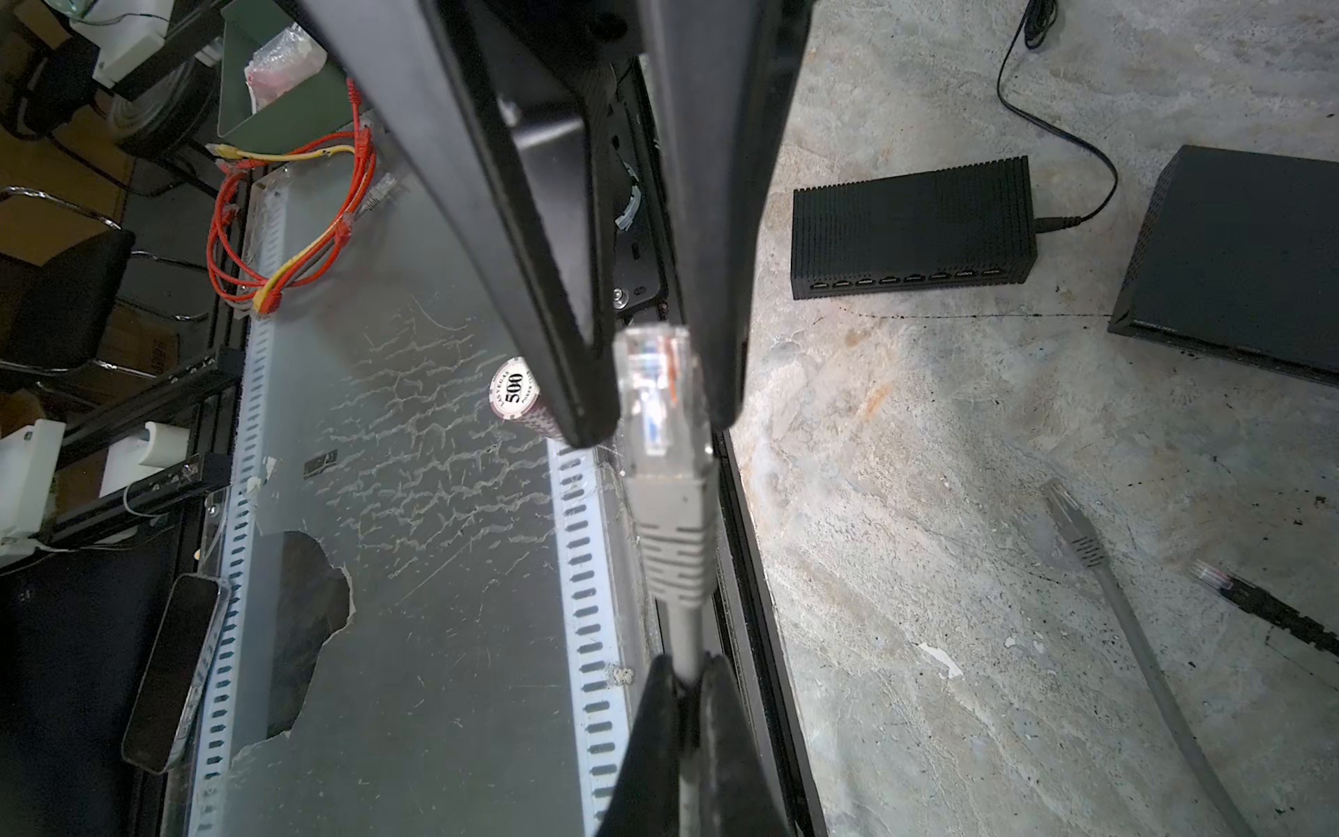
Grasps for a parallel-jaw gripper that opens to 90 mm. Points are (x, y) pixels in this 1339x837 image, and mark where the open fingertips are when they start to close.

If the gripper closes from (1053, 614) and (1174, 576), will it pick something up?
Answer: Yes

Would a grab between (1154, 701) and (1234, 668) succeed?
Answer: No

